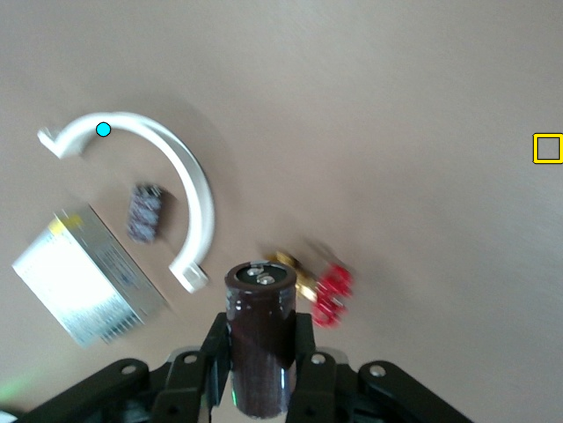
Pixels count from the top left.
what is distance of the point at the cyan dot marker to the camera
316mm

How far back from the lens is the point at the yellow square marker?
225mm

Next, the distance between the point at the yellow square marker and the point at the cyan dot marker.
358mm

